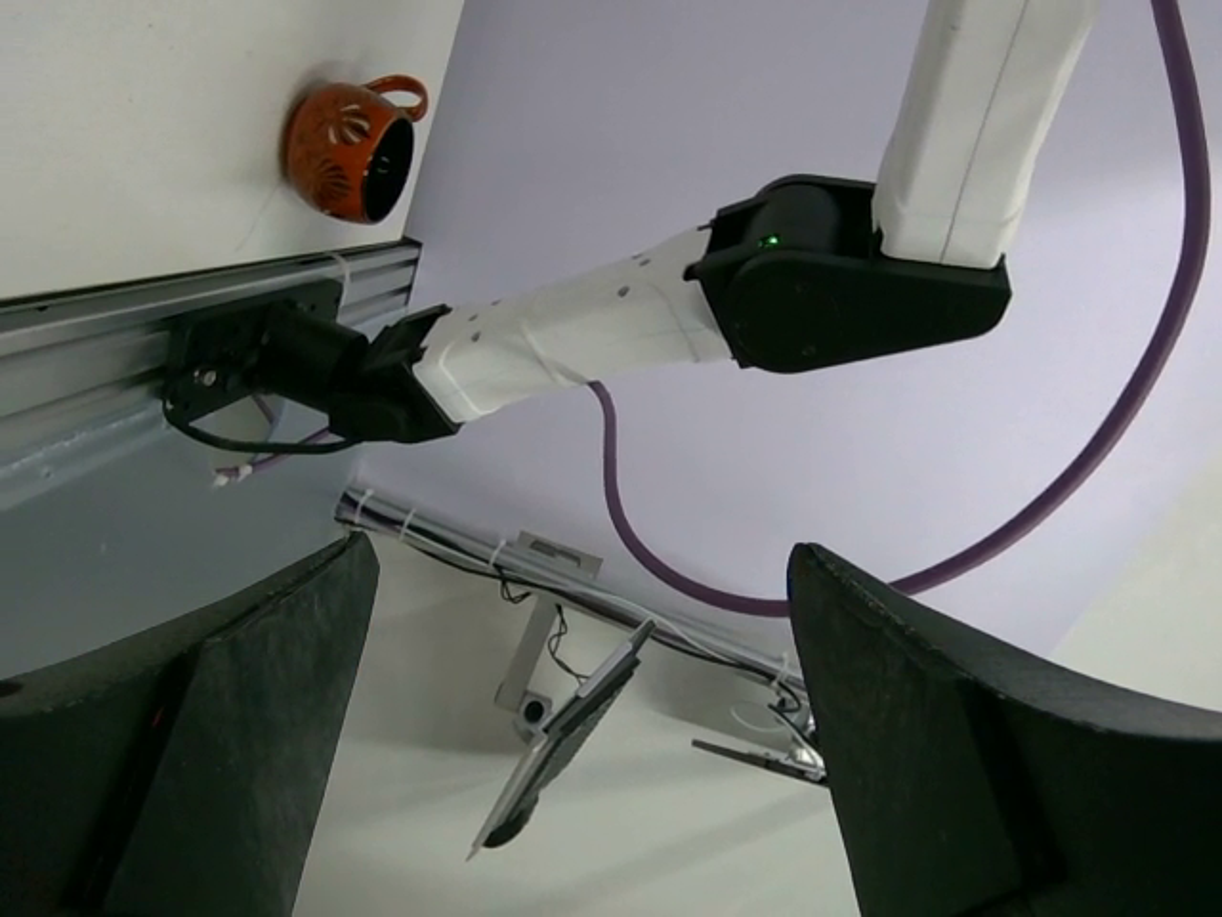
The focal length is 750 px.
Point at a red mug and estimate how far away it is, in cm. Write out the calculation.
Position in the image: (354, 149)
Opposite edges: (328, 217), (364, 84)
Span in pixels = sqrt((364 - 328)^2 + (217 - 84)^2) = 138 px
Physical span: about 8.4 cm
Distance from the camera = focal length * physical span / span in pixels = 750 * 8.4 / 138 = 45.7 cm
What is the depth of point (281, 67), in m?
0.423
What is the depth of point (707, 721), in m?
1.060
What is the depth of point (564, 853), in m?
1.195
